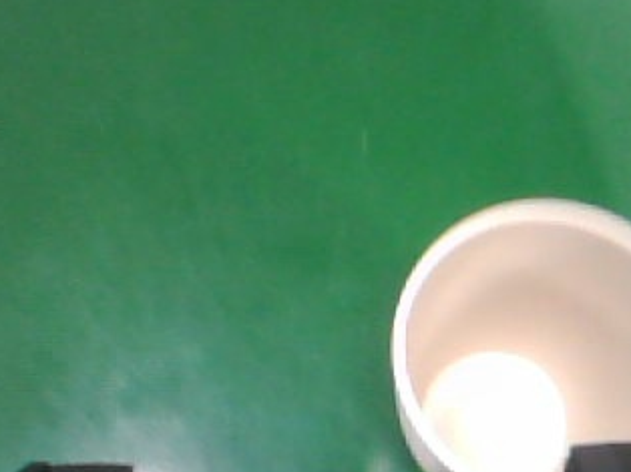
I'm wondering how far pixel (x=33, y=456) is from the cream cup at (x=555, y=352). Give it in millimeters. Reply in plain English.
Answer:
They're about 182 millimetres apart.
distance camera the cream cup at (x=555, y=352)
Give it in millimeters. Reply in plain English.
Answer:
It's roughly 327 millimetres from the lens.
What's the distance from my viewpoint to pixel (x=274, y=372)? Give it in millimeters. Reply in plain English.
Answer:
356 millimetres or so.
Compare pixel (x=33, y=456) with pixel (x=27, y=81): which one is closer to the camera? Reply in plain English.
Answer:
I'd say pixel (x=33, y=456).
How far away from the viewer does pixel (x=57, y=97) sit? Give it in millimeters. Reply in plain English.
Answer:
The depth is 404 millimetres.
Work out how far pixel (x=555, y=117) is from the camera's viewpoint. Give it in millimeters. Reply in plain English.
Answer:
392 millimetres, roughly.
